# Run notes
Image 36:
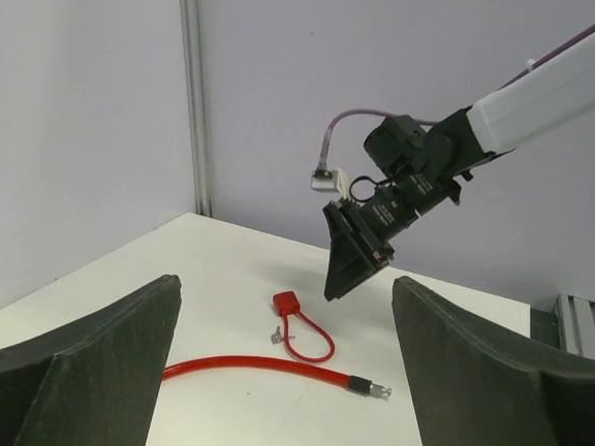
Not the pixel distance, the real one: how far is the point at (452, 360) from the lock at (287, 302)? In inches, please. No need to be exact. approximately 20 inches
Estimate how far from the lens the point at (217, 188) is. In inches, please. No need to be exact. approximately 36 inches
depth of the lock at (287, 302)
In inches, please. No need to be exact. approximately 23 inches
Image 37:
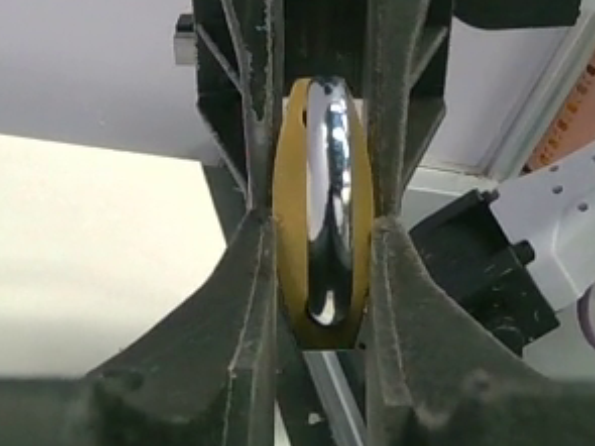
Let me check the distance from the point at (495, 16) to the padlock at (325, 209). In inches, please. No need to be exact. approximately 7 inches
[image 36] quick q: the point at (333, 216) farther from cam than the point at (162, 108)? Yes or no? no
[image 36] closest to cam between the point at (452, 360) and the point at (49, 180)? the point at (452, 360)
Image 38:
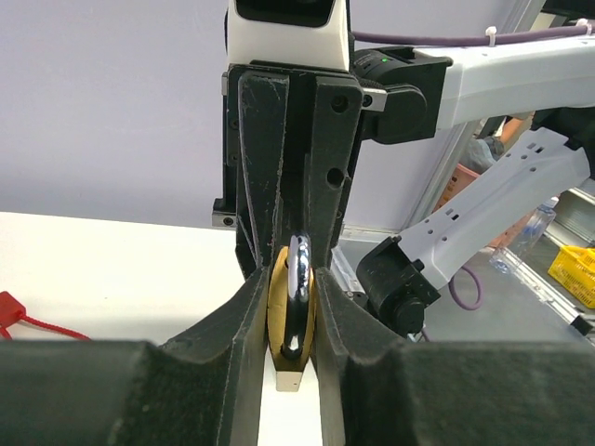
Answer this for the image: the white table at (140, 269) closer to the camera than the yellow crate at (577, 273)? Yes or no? yes
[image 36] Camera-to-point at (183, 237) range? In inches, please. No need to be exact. approximately 32 inches
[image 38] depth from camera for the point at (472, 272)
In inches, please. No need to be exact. approximately 27 inches
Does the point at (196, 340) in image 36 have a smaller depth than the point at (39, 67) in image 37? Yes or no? yes
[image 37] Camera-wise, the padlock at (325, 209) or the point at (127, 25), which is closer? the padlock at (325, 209)
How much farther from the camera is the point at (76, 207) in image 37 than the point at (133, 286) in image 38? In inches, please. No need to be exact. 4 inches
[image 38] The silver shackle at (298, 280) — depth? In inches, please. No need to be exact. approximately 5 inches
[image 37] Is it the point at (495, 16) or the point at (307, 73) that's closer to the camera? the point at (307, 73)
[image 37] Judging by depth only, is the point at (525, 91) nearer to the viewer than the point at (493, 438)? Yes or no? no
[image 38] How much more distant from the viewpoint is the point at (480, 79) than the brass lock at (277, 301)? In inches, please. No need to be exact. approximately 6 inches
